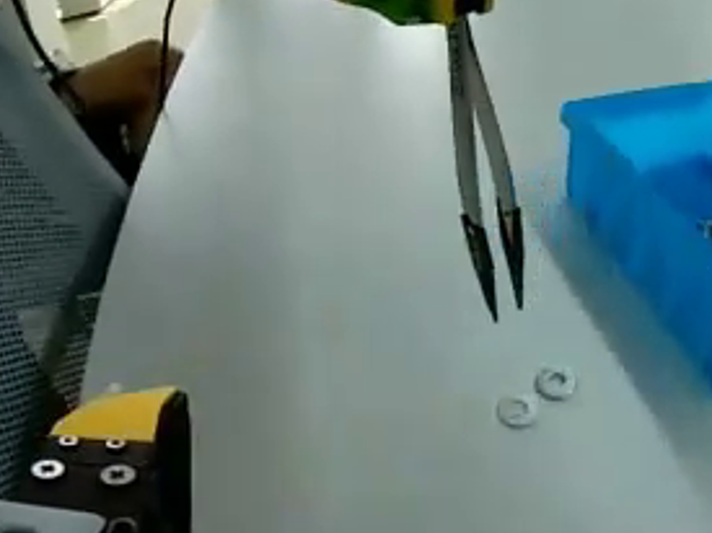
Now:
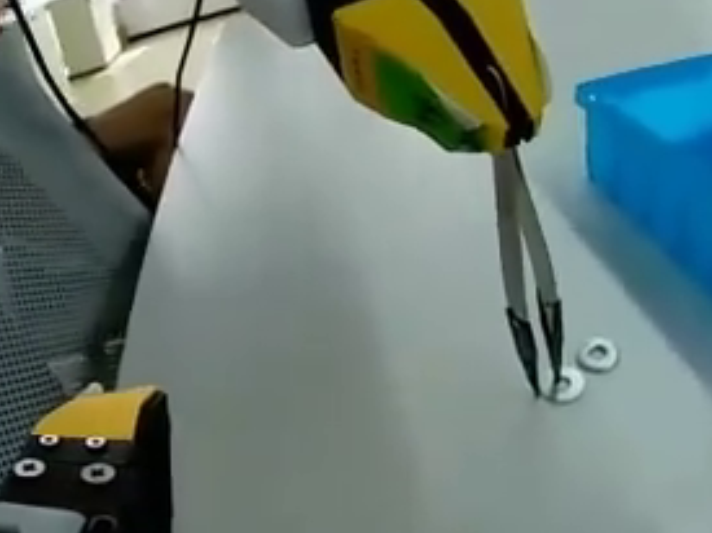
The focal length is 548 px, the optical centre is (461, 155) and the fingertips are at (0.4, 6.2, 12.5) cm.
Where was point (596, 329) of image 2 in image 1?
[558, 357]
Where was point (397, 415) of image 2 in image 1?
[358, 419]
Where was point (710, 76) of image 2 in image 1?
[699, 104]
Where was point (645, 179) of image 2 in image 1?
[622, 209]
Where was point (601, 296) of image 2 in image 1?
[567, 322]
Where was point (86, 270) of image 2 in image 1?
[61, 237]
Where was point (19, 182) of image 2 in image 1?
out of view
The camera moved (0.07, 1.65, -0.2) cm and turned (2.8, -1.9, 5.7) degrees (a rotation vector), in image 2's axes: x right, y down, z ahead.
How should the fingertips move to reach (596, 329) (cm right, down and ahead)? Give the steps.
Same point in image 1: (558, 357)
Lens distortion: small
Without the rotation = (558, 357) rotated by (-2.8, 1.9, -5.7) degrees = (600, 378)
Shift in y = 378 - 329 = 49 px
Pixels from centre = 378 - 155 = 223 px
Depth = (focal length * move down - pixels from centre * move ahead) / shift = (548 * 1.65 - 223 * (-0.2)) / 49 = (904.2 - (-44.6)) / 49 = 948.8 / 49 = 19.4 cm
Right of the camera ≈ 5.1 cm
Down from the camera ≈ 6.6 cm
From the fingertips = (right, down, depth) - fingertips = (5.1, 6.6, 19.4) - (0.4, 6.2, 12.5) = (4.7, 0.4, 6.9) cm
Between the fingers? no
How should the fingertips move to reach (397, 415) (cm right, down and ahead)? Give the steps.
Same point in image 1: (358, 419)
Lens distortion: too large to triangulate
Estimated depth ≈ 17.6 cm
Right of the camera ≈ -2.3 cm
Down from the camera ≈ 9.1 cm
From the fingertips = (right, down, depth) - fingertips = (-2.3, 9.1, 17.6) - (0.4, 6.2, 12.5) = (-2.7, 2.9, 5.1) cm
Between the fingers? no
